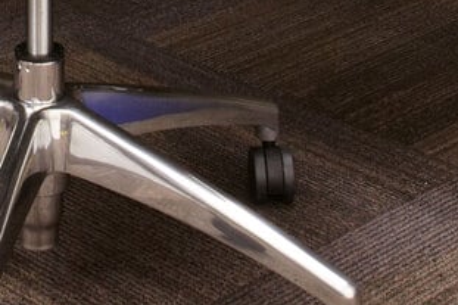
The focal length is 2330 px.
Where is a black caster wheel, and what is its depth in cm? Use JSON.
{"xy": [271, 174], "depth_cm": 269.3}
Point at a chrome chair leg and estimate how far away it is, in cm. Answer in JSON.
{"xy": [198, 207], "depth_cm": 233.7}
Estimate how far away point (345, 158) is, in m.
2.84
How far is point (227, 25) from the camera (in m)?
3.29
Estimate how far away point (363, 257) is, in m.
2.60
